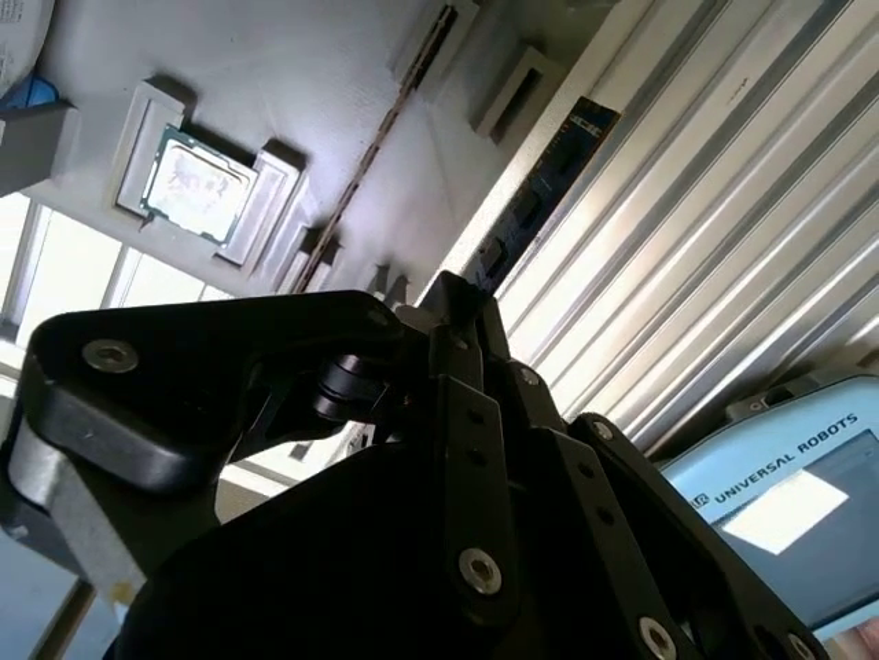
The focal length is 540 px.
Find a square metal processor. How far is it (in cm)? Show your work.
Position in the image: (197, 186)
Edge pixels: (152, 165), (242, 208)
Size in the image = √((242 - 152)² + (208 - 165)²) = 100 px
Actual size ≈ 3.7 cm
Distance from the camera = focal length × actual size / size in the image = 540 × 3.7 / 100 = 20.0 cm
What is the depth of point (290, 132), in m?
0.217
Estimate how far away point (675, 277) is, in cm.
26.3
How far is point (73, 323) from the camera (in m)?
0.073
